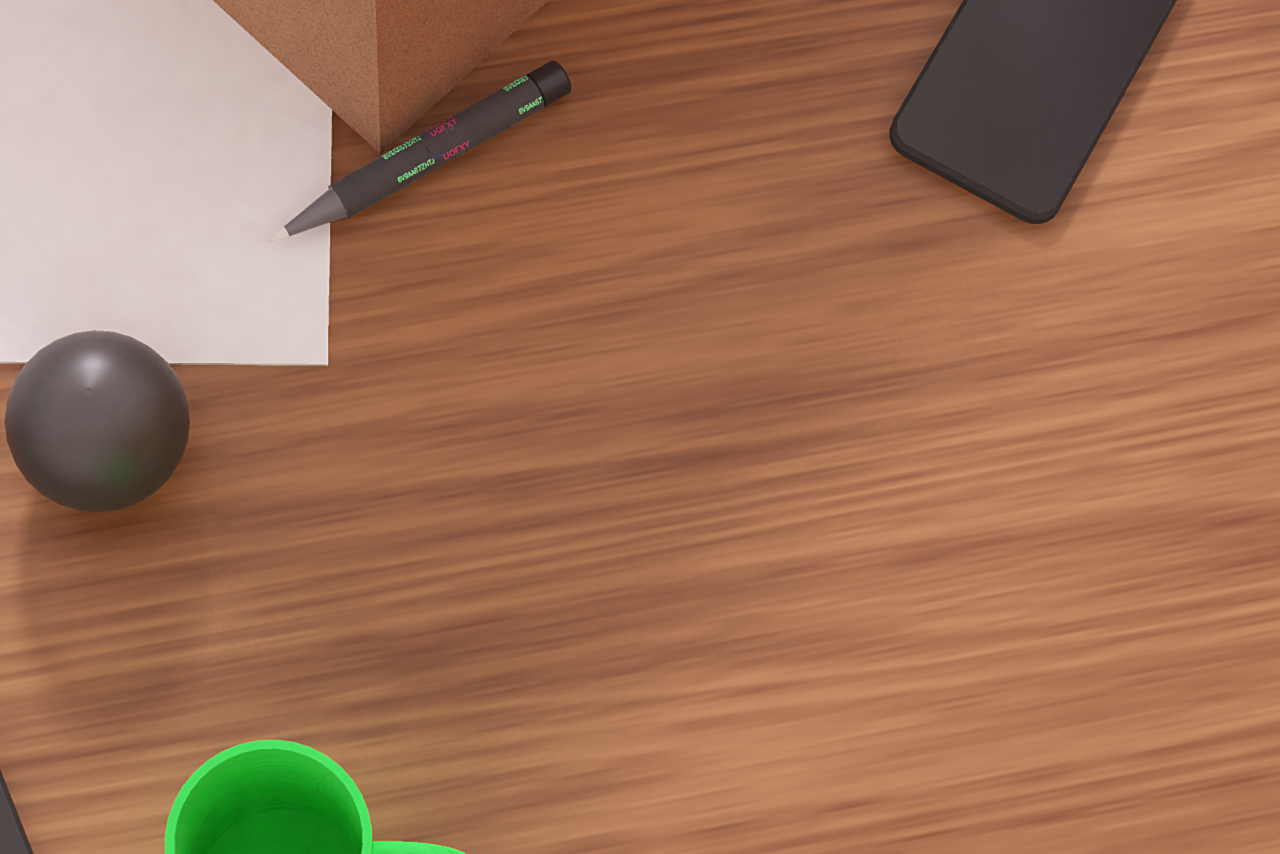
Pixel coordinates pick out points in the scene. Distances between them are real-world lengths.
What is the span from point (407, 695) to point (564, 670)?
59 millimetres

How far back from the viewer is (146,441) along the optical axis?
3.598 feet

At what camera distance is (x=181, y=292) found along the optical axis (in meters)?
1.172

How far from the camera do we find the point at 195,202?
3.884 ft

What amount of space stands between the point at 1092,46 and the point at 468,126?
0.253 metres

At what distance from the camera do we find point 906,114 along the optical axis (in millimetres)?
1209

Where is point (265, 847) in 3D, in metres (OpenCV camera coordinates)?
(-0.135, 0.152, 1.105)

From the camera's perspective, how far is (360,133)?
119.5 cm

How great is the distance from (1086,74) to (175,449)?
1.289ft

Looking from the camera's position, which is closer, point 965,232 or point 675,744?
point 675,744

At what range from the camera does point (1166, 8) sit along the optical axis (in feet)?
4.042

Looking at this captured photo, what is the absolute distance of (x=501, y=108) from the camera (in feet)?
3.902

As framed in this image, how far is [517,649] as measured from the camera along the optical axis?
3.736 feet

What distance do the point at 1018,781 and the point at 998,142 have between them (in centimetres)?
25.5

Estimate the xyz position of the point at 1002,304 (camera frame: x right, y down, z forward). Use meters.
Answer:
(0.142, -0.048, 1.195)

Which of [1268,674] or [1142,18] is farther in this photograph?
[1142,18]

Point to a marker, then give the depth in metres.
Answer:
(433, 148), 1.182 metres
